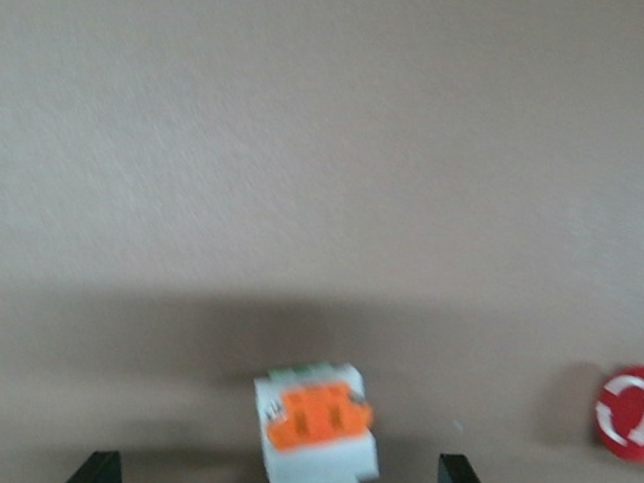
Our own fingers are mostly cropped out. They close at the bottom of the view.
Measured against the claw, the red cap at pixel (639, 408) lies right.
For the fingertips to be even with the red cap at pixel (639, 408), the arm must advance 4.9 cm.
